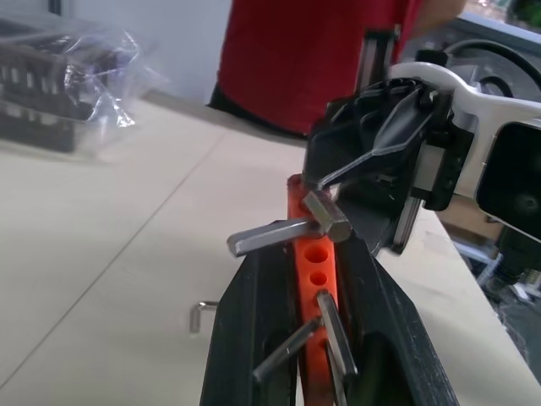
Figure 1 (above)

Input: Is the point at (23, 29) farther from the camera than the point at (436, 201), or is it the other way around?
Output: The point at (23, 29).
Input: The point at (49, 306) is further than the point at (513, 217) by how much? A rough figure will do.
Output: 9 centimetres.
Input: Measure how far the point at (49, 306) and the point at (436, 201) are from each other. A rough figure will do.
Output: 24 centimetres.
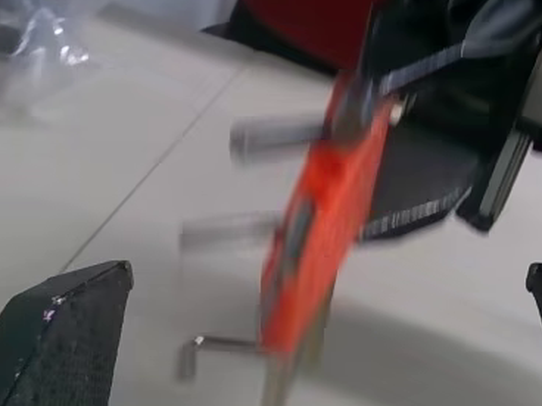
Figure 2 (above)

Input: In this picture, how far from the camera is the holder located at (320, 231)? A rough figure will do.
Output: 9 centimetres.
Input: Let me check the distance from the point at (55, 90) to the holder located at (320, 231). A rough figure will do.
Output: 44 centimetres.
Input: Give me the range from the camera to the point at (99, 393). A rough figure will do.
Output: 8 centimetres.
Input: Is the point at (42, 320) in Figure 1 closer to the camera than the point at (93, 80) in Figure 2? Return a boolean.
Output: True
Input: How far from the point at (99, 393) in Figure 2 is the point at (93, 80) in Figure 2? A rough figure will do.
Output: 47 centimetres.
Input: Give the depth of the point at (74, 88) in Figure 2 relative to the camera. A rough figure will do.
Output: 49 centimetres.
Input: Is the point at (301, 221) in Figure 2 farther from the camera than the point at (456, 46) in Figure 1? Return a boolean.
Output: False
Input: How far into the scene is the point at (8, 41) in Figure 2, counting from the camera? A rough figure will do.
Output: 40 centimetres.
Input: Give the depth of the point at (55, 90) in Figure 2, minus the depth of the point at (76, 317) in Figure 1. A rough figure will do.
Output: 26 centimetres.
